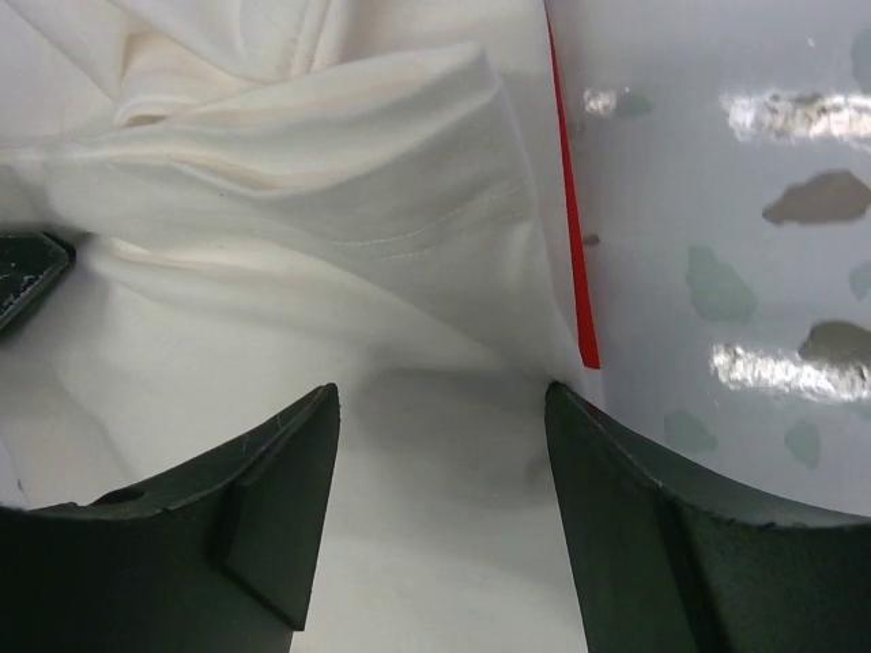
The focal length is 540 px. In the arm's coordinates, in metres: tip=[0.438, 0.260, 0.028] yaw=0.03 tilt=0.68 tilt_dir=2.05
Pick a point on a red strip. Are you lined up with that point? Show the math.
Red strip: pixel (588, 343)
Spot straight below the gripper: (450, 389)
Error right in the picture ≈ 0.037 m
Error up in the picture ≈ 0.016 m
Picture right, in the arm's axes = (cos(yaw), sin(yaw)) = (cos(0.03), sin(0.03)) = (1.000, 0.030)
Picture up, in the arm's axes = (-sin(yaw), cos(yaw)) = (-0.030, 1.000)
Move = error right × picture right + error up × picture up = 0.037 × (1.000, 0.030) + 0.016 × (-0.030, 1.000) = (0.037, 0.017) m
New position = tip + move = (0.438, 0.260) + (0.037, 0.017) = (0.475, 0.277) m
Distance to move = √(0.037² + 0.017²) = 0.041 m
Lined up (within 0.02 m)? 0.041 ≥ 0.02, so no
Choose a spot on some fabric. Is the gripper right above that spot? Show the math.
Fabric: pixel (306, 193)
Spot straight below the gripper: (450, 389)
Error right in the picture ≈ -0.035 m
Error up in the picture ≈ 0.055 m
Picture right, in the arm's axes = (cos(yaw), sin(yaw)) = (cos(0.03), sin(0.03)) = (1.000, 0.030)
Picture up, in the arm's axes = (-sin(yaw), cos(yaw)) = (-0.030, 1.000)
Move = error right × picture right + error up × picture up = -0.035 × (1.000, 0.030) + 0.055 × (-0.030, 1.000) = (-0.037, 0.054) m
New position = tip + move = (0.438, 0.260) + (-0.037, 0.054) = (0.401, 0.314) m
Distance to move = √((-0.037)² + 0.054²) = 0.065 m
Lined up (within 0.02 m)? 0.065 ≥ 0.02, so no
